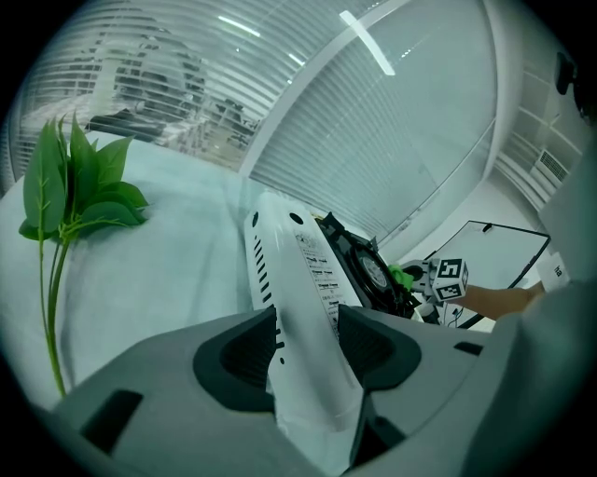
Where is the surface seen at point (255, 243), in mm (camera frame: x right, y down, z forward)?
(-59, 8, 170)

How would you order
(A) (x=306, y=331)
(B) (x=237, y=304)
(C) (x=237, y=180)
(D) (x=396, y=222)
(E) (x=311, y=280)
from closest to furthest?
(A) (x=306, y=331) < (E) (x=311, y=280) < (B) (x=237, y=304) < (C) (x=237, y=180) < (D) (x=396, y=222)

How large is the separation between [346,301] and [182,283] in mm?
173

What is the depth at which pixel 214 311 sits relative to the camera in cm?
12.3

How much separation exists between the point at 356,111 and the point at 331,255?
46.2 cm

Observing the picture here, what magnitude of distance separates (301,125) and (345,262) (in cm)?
38.8

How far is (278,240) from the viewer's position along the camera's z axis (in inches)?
5.72

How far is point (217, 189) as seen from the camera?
0.848ft

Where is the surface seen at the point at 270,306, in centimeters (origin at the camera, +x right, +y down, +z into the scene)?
(-2.9, 6.2, 11.8)

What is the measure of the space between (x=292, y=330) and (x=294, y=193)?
1.554 ft

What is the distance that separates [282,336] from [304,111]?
47.6 cm

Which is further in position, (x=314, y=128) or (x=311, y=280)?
(x=314, y=128)

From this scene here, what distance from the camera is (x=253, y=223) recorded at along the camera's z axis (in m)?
0.19

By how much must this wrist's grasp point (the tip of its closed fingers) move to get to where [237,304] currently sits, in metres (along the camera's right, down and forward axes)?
(-0.082, 0.024, 0.035)

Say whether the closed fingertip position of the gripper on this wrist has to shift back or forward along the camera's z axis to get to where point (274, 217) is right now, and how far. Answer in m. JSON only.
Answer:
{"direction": "forward", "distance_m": 0.057}

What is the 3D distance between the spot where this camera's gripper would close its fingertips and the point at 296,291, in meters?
0.02

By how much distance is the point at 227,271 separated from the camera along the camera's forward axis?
0.16 metres

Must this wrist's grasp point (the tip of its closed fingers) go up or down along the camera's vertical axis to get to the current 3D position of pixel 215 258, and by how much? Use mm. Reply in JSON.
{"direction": "up", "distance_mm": 26}

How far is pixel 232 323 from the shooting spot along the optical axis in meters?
0.06

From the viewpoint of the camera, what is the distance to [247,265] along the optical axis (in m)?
0.17

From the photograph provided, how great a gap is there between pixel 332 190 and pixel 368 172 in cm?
17.7

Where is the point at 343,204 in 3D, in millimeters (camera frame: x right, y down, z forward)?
(193, -154, 628)

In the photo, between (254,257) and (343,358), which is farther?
(254,257)

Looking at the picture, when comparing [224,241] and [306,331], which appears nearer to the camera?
[306,331]

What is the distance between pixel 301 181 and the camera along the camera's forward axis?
0.48 m

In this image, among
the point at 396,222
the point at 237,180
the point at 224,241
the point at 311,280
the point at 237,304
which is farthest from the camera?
the point at 396,222

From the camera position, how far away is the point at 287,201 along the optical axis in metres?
0.21
